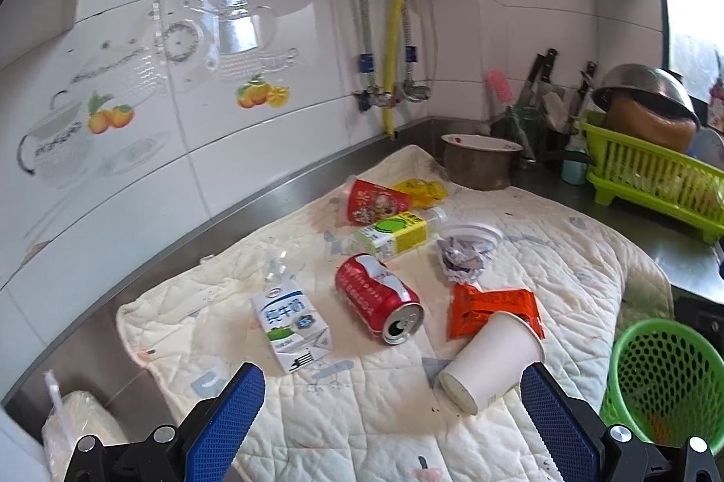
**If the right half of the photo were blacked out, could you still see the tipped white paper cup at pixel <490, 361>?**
No

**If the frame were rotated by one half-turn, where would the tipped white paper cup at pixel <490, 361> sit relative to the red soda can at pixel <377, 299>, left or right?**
Left

